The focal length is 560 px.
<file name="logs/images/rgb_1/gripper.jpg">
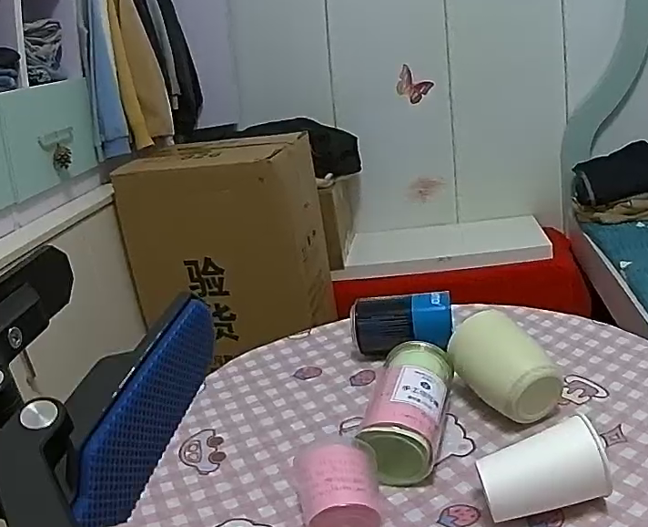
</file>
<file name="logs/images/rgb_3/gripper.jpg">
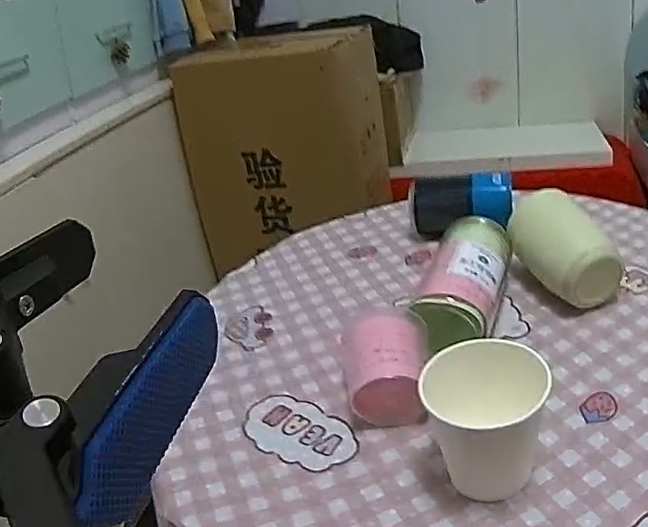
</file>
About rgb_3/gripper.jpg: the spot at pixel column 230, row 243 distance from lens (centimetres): 145.7
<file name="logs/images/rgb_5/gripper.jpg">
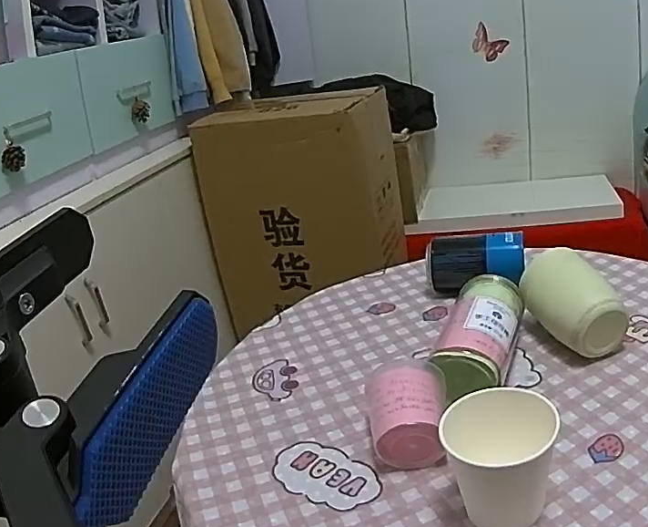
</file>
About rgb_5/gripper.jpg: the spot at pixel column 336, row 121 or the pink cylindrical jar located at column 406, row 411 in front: pink cylindrical jar located at column 406, row 411
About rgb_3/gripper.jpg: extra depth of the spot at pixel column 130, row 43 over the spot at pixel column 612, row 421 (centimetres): 91.9
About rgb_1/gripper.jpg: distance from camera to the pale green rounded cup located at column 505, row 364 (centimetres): 47.1
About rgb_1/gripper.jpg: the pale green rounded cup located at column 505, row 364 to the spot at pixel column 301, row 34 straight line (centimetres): 153.7
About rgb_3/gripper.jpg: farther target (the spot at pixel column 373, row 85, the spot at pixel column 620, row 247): spot at pixel column 373, row 85
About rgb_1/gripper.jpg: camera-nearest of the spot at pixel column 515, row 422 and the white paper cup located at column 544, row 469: white paper cup located at column 544, row 469
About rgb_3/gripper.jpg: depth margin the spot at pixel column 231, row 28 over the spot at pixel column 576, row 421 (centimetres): 110.7
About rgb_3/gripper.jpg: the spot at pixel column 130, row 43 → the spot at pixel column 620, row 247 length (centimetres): 120.0
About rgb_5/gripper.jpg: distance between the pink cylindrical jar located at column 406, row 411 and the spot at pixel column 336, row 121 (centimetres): 89.4
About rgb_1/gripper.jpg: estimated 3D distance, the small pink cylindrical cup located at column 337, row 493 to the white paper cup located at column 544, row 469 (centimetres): 14.5
